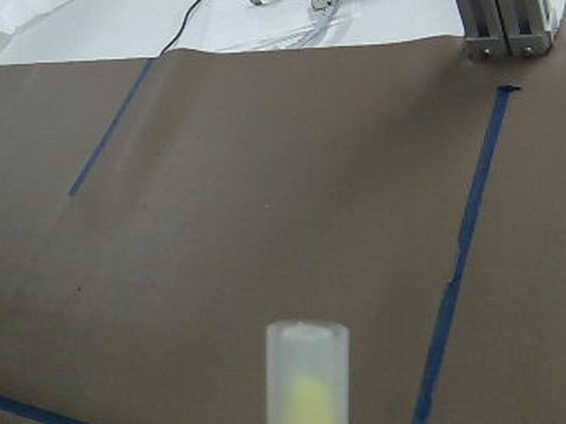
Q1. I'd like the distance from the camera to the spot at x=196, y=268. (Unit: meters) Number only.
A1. 0.625

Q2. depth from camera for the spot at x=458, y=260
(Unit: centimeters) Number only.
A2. 53.3

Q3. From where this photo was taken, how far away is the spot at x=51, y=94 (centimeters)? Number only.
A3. 87.7

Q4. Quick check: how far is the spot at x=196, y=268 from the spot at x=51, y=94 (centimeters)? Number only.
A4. 37.3

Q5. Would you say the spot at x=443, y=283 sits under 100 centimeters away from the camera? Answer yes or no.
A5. yes

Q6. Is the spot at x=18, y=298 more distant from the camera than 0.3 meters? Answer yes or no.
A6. yes

